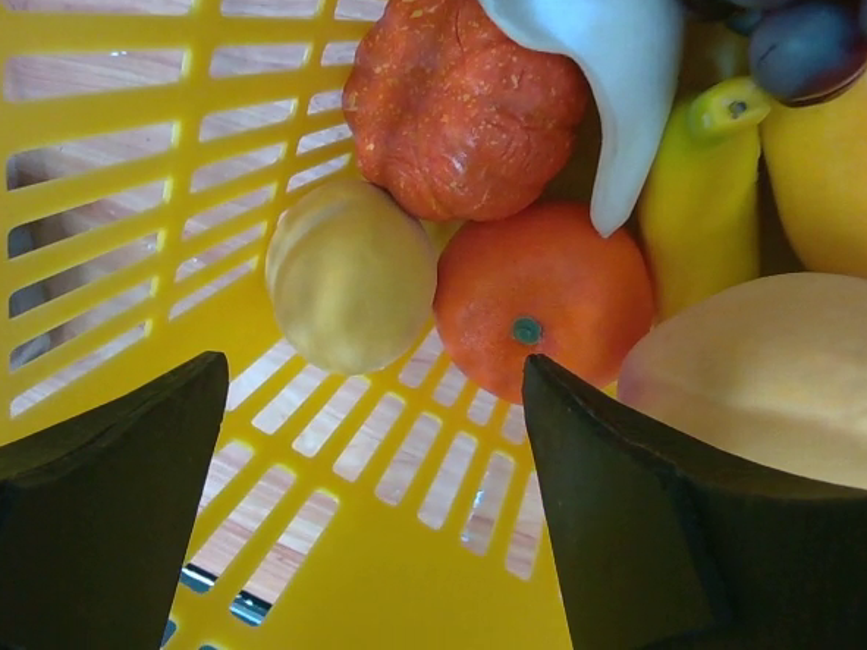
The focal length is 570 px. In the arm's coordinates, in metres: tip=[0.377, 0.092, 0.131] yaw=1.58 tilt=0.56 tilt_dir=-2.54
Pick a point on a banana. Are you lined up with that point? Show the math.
Banana: pixel (696, 195)
Going straight down, the gripper lands at: (425, 298)
Error right in the picture ≈ 0.076 m
Error up in the picture ≈ 0.039 m
Picture right, in the arm's axes = (cos(yaw), sin(yaw)) = (cos(1.58), sin(1.58)) = (-0.009, 1.000)
Picture up, in the arm's axes = (-sin(yaw), cos(yaw)) = (-1.000, -0.009)
Move = error right × picture right + error up × picture up = 0.076 × (-0.009, 1.000) + 0.039 × (-1.000, -0.009) = (-0.040, 0.076) m
Goal = tip + move = (0.377, 0.092) + (-0.040, 0.076) = (0.337, 0.168) m
Length of the move = √((-0.040)² + 0.076²) = 0.086 m
Lined up (within 0.02 m)? 0.086 ≥ 0.02, so no
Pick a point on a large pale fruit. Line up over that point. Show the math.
Large pale fruit: pixel (769, 371)
Going straight down, the gripper lands at: (425, 298)
Error right in the picture ≈ 0.094 m
Error up in the picture ≈ 0.007 m, after correcting for the viewing angle (in raw pixels, the point is below the landing spot)
Picture right, in the arm's axes = (cos(yaw), sin(yaw)) = (cos(1.58), sin(1.58)) = (-0.009, 1.000)
Picture up, in the arm's axes = (-sin(yaw), cos(yaw)) = (-1.000, -0.009)
Move = error right × picture right + error up × picture up = 0.094 × (-0.009, 1.000) + 0.007 × (-1.000, -0.009) = (-0.008, 0.094) m
Goal = tip + move = (0.377, 0.092) + (-0.008, 0.094) = (0.369, 0.186) m
Length of the move = √((-0.008)² + 0.094²) = 0.094 m
Lined up before the move (within 0.02 m)? 0.094 ≥ 0.02, so no
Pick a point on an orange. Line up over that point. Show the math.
Orange: pixel (542, 298)
Going straight down, the gripper lands at: (425, 298)
Error right in the picture ≈ 0.038 m
Error up in the picture ≈ 0.003 m
Picture right, in the arm's axes = (cos(yaw), sin(yaw)) = (cos(1.58), sin(1.58)) = (-0.009, 1.000)
Picture up, in the arm's axes = (-sin(yaw), cos(yaw)) = (-1.000, -0.009)
Move = error right × picture right + error up × picture up = 0.038 × (-0.009, 1.000) + 0.003 × (-1.000, -0.009) = (-0.003, 0.038) m
Goal = tip + move = (0.377, 0.092) + (-0.003, 0.038) = (0.374, 0.130) m
Length of the move = √((-0.003)² + 0.038²) = 0.038 m
Lined up before the move (within 0.02 m)? 0.038 ≥ 0.02, so no
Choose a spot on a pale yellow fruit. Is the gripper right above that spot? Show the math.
Pale yellow fruit: pixel (351, 276)
Going straight down, the gripper lands at: (425, 298)
Error right in the picture ≈ -0.019 m
Error up in the picture ≈ 0.011 m
Picture right, in the arm's axes = (cos(yaw), sin(yaw)) = (cos(1.58), sin(1.58)) = (-0.009, 1.000)
Picture up, in the arm's axes = (-sin(yaw), cos(yaw)) = (-1.000, -0.009)
Move = error right × picture right + error up × picture up = -0.019 × (-0.009, 1.000) + 0.011 × (-1.000, -0.009) = (-0.011, -0.019) m
Goal = tip + move = (0.377, 0.092) + (-0.011, -0.019) = (0.366, 0.073) m
Length of the move = √((-0.011)² + (-0.019)²) = 0.022 m
Lined up (within 0.02 m)? 0.022 ≥ 0.02, so no
